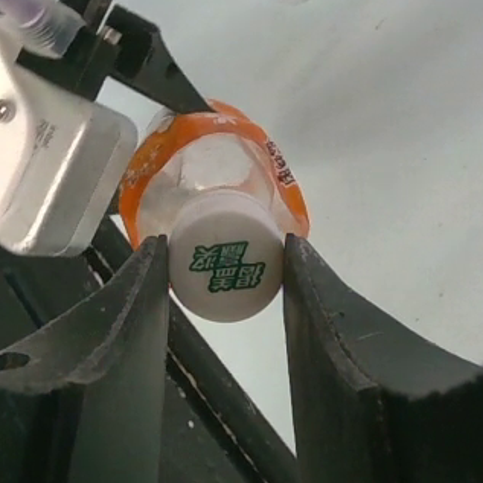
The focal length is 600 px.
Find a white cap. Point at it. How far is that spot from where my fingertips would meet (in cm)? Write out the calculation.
Where the fingertips would meet: at (227, 249), depth: about 14.9 cm
White cap: at (227, 239), depth: about 13.9 cm
Ahead = object depth - fingertip depth = 13.9 - 14.9 = -1.0 cm
Right of the fingertips: about 0.0 cm
Down from the fingertips: about -0.3 cm
Distance = sqrt(ahead^2 + right^2 + down^2) = sqrt((-1.0)^2 + 0.0^2 + (-0.3)^2) = 1.0 cm
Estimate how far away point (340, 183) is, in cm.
39.4
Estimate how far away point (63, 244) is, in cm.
15.5
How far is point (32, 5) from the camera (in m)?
0.129
